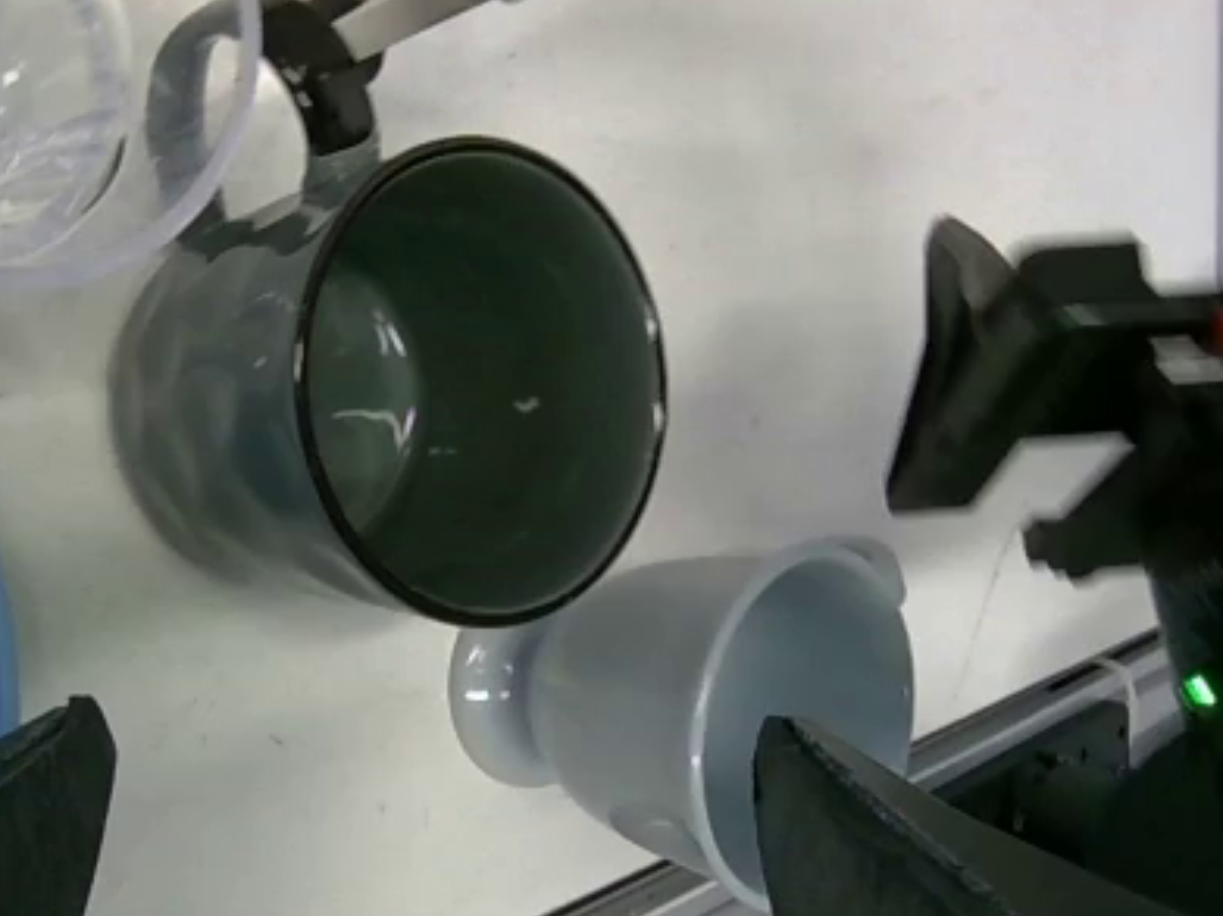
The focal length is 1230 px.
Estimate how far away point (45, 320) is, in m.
0.259
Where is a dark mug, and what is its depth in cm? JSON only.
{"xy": [389, 379], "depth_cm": 30.5}
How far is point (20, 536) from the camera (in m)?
0.260
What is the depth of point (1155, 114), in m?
0.589
